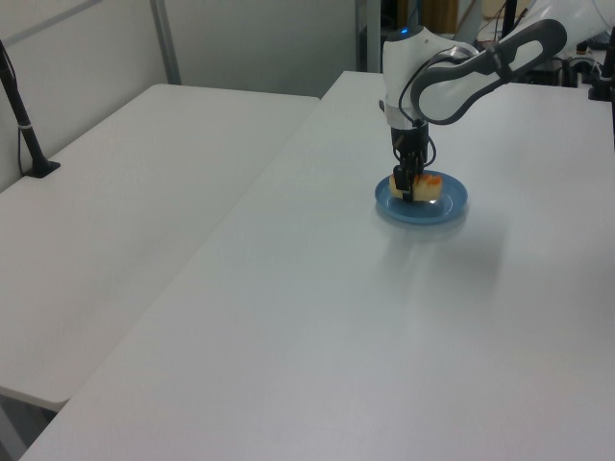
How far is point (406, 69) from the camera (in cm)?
105.8
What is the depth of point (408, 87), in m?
1.080
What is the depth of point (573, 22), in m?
0.880
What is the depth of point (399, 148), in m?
1.176
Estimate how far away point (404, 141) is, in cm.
115.9
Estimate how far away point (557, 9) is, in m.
0.879
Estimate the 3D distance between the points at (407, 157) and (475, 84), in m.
0.257
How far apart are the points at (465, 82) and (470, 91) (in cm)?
1.8
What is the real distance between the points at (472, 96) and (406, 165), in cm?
25.1
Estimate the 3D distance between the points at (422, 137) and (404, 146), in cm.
3.9
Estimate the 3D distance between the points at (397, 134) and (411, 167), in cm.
8.3
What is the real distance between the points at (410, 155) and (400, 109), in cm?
10.9
